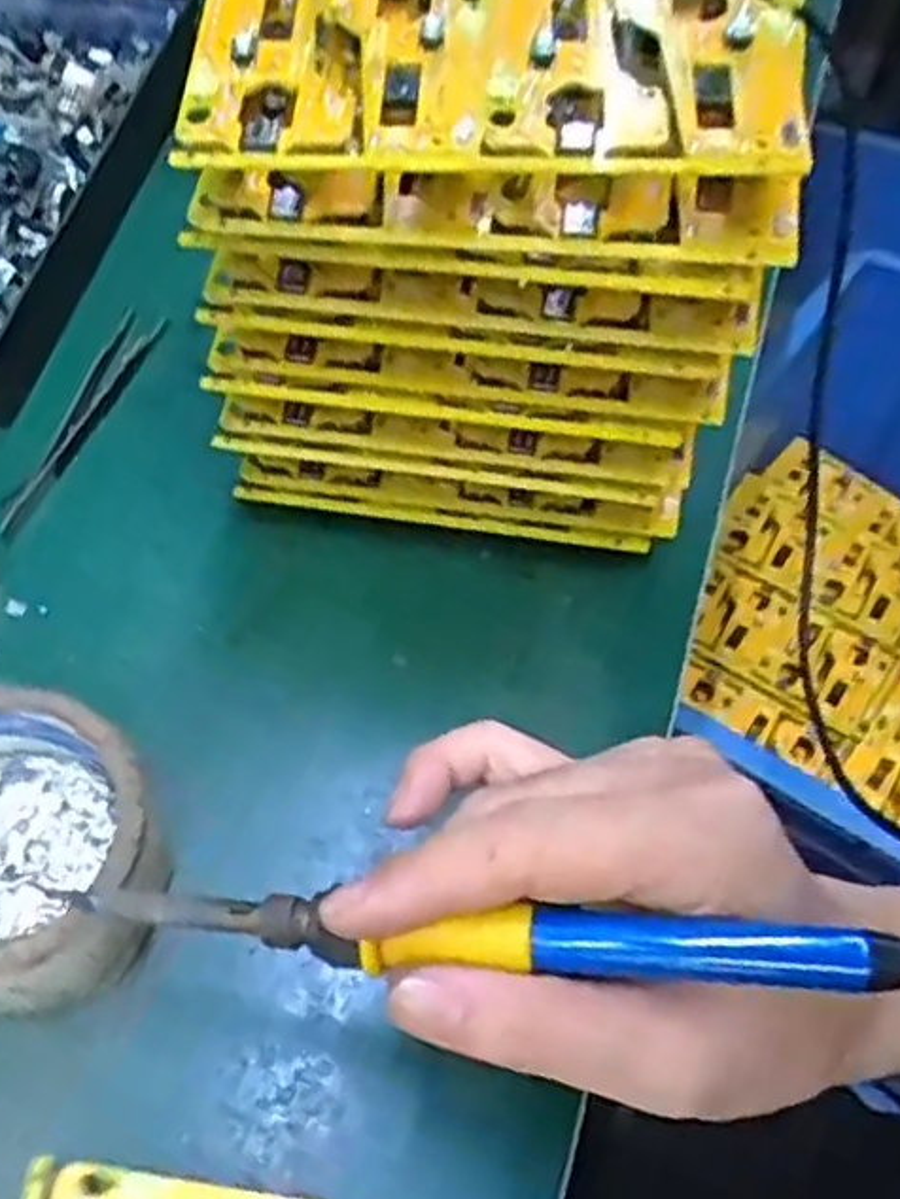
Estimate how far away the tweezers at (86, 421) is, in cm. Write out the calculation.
Edge pixels: (156, 324), (6, 541)
True size parallel to the image plane ≈ 9.9 cm
Size in pixels = √((156 − 6)² + (541 − 324)²) = 264 px
Focal length ≈ 1120 px
Depth = focal length × true size / size in pixels = 1120 × 9.9 / 264 = 42.0 cm
